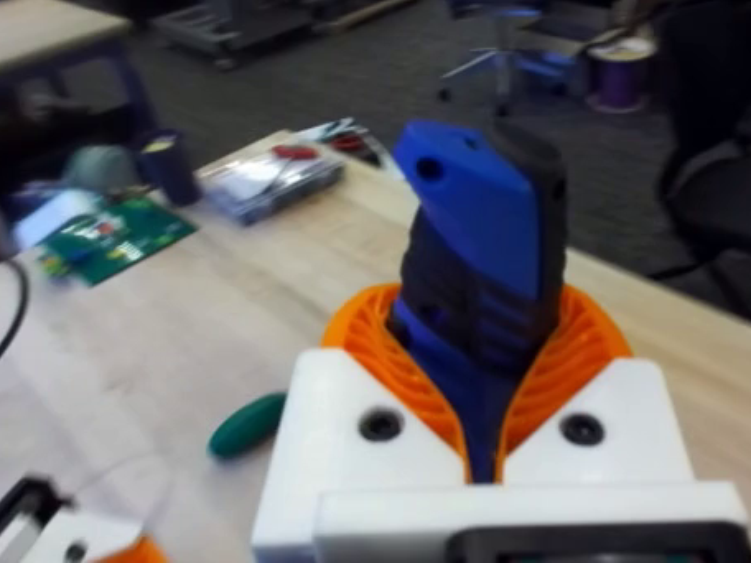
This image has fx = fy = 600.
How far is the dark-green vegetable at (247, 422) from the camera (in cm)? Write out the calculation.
Physical span: about 3.8 cm
Edge pixels: (239, 410), (261, 443)
Span in pixels = sqrt((261 - 239)^2 + (443 - 410)^2) = 40 px
Distance from the camera = focal length * physical span / span in pixels = 600 * 3.8 / 40 = 57.0 cm
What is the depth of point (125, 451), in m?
0.583
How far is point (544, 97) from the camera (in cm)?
317.0
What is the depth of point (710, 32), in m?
1.463
